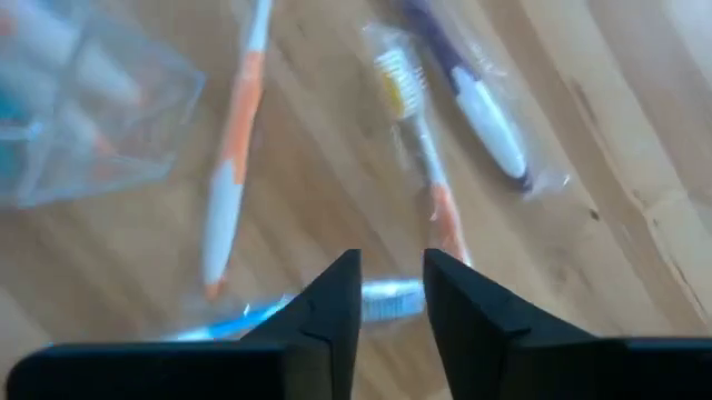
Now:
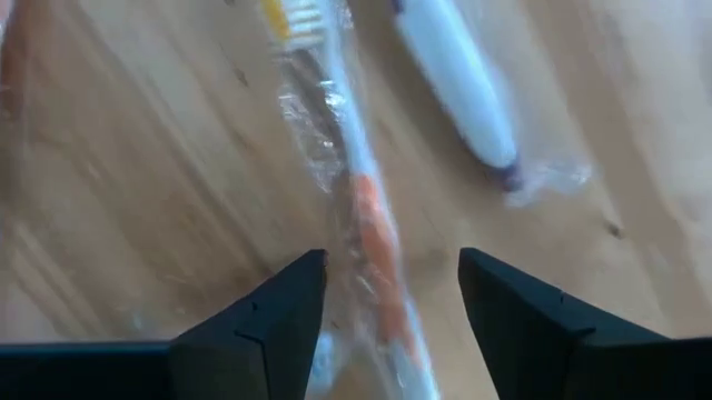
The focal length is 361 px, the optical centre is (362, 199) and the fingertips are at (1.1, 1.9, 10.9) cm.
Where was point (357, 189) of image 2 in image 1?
[436, 192]
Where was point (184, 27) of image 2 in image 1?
[341, 108]
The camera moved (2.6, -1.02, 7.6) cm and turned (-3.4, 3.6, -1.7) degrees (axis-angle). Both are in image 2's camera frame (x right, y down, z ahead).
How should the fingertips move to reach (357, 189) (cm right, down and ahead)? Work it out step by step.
Match in image 1: (436, 192)
Lens distortion: small
With the camera's turn undone = (436, 192) rotated by (3.4, -3.6, 1.7) degrees = (413, 173)
Parallax in x = 413 - 357 = 56 px
Pixels from centre = 413 - 362 = 51 px
Depth = (focal length · move right - pixels from centre · move ahead) / parallax = (361 · 2.6 - 51 · 7.6) / 56 = (938.6 - 387.6) / 56 = 551 / 56 = 9.8 cm
Right of the camera = (x - centre x) · depth / focal length = (357 - 362) · 9.8 / 361 = -0.1 cm
Down from the camera = (y - centre y) · depth / focal length = (189 - 199) · 9.8 / 361 = -0.3 cm
From the fingertips = (right, down, depth) - fingertips = (-0.1, -0.3, 9.8) - (1.1, 1.9, 10.9) = (-1.2, -2.2, -1.1) cm
Is that point where the fingertips would close? no
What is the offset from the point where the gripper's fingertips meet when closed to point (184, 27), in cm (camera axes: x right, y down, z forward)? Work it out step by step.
Match in image 1: (341, 108)
Lens distortion: small
With the camera's turn undone = (341, 108) rotated by (3.4, -3.6, 1.7) degrees = (321, 83)
Parallax in x = 321 - 184 = 137 px
Pixels from centre = 321 - 362 = -41 px
Depth = (focal length · move right - pixels from centre · move ahead) / parallax = (361 · 2.6 - (-41) · 7.6) / 137 = (938.6 - (-311.6)) / 137 = 1250.2 / 137 = 9.1 cm
Right of the camera = (x - centre x) · depth / focal length = (184 - 362) · 9.1 / 361 = -4.5 cm
Down from the camera = (y - centre y) · depth / focal length = (27 - 199) · 9.1 / 361 = -4.3 cm
From the fingertips = (right, down, depth) - fingertips = (-4.5, -4.3, 9.1) - (1.1, 1.9, 10.9) = (-5.6, -6.2, -1.8) cm
Is that point where the fingertips would close? no
